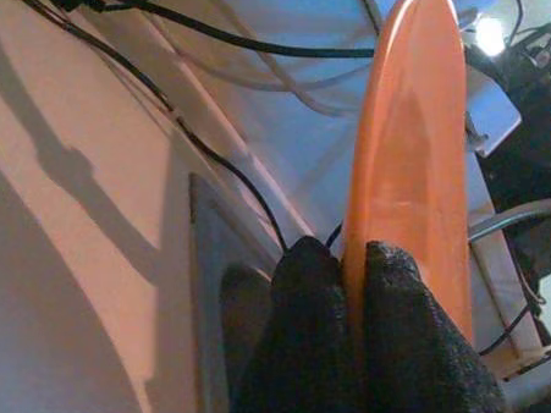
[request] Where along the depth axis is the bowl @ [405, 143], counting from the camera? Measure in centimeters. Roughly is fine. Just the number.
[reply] 17
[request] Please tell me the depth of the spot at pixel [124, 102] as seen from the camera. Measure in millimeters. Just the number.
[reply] 369
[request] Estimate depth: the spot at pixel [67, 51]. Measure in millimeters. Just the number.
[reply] 328
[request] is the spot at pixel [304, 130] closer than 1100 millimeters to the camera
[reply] Yep.
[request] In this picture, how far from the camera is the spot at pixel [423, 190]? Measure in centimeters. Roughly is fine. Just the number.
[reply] 19
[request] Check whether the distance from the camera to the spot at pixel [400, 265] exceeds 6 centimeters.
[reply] Yep.
